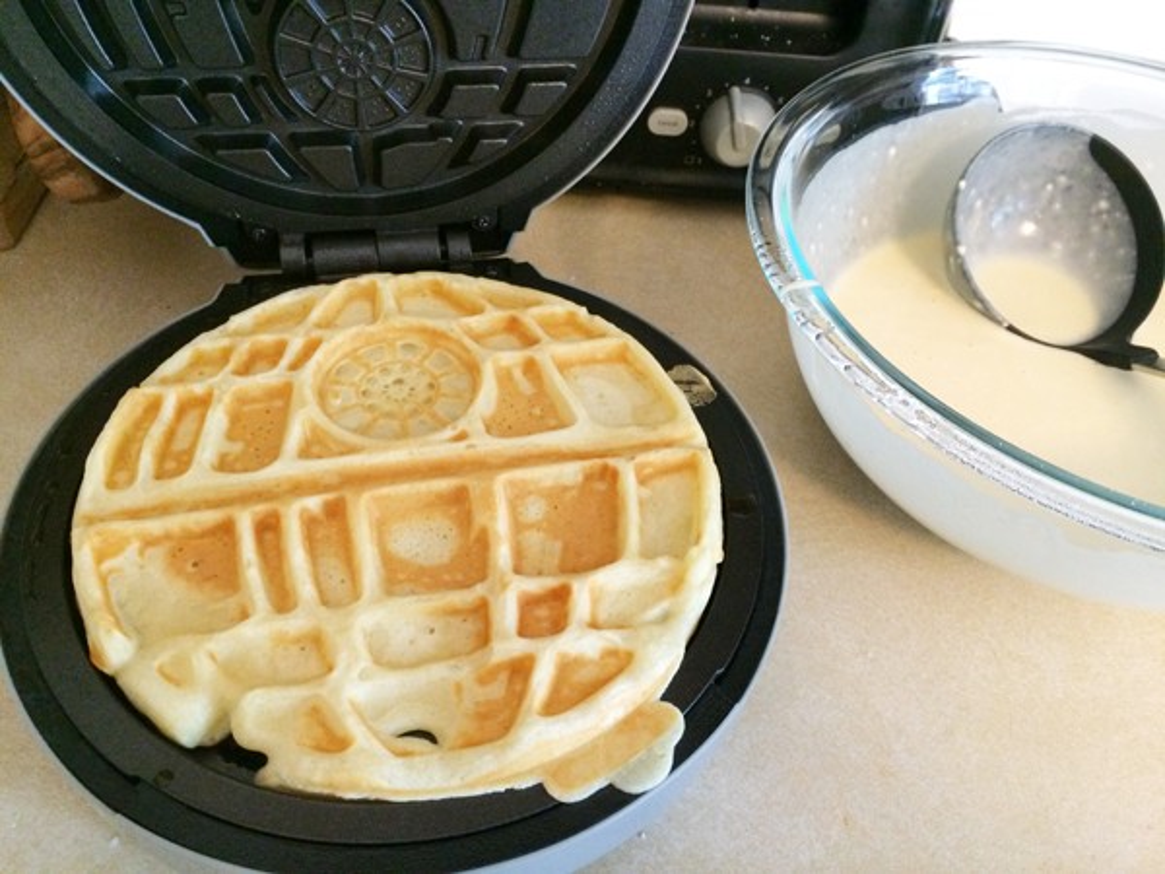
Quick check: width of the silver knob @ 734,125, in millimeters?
30 millimeters.
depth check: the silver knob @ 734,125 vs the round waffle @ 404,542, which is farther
The silver knob.
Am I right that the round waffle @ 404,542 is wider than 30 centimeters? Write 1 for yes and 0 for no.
0
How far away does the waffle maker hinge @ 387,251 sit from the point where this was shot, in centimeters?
52.6 centimeters.
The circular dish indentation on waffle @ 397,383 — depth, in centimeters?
50.0 centimeters.
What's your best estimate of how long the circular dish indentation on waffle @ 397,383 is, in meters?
0.052 meters.
